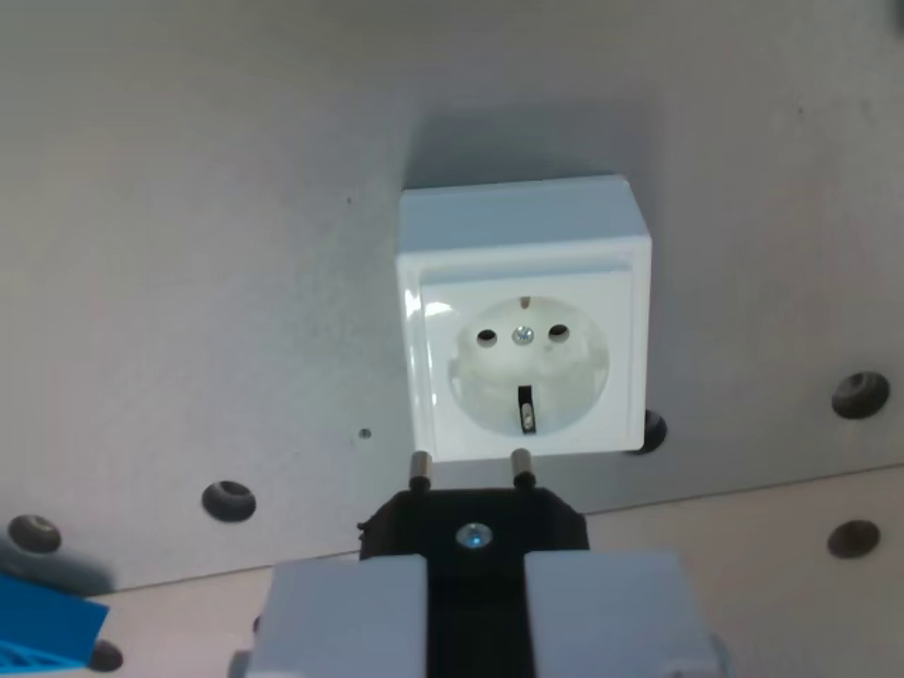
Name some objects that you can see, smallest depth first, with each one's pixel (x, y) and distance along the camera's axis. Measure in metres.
1. white power socket: [526, 304]; 0.220 m
2. blue plastic part: [41, 629]; 0.285 m

